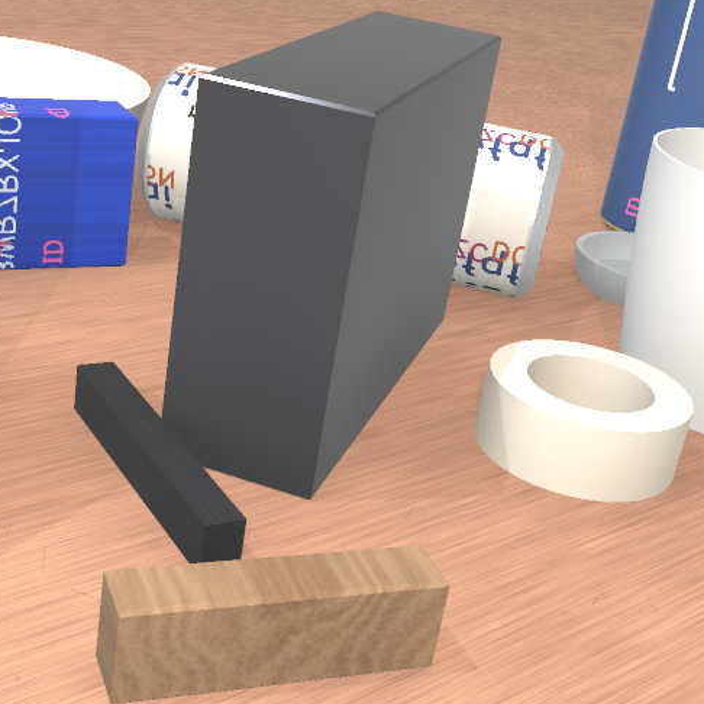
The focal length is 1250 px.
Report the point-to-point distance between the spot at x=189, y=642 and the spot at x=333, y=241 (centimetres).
8.8 cm.
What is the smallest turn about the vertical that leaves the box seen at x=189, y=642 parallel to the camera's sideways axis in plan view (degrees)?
22°.
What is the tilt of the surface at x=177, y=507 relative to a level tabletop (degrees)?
90°.
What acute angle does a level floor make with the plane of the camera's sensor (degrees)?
66°.
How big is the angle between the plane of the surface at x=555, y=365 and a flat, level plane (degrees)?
90°.
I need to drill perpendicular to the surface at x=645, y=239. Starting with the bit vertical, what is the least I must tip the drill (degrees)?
85°.
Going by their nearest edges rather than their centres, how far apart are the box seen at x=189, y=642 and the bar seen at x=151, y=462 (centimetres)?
2.1 cm.
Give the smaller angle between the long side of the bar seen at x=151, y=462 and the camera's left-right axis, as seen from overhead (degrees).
59°.
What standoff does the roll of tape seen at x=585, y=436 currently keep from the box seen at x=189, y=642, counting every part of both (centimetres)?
7.2 cm.
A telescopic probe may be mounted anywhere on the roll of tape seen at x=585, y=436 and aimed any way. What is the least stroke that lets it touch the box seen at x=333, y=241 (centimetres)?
2.4 cm.
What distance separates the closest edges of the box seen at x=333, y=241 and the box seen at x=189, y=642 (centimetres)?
4.5 cm.
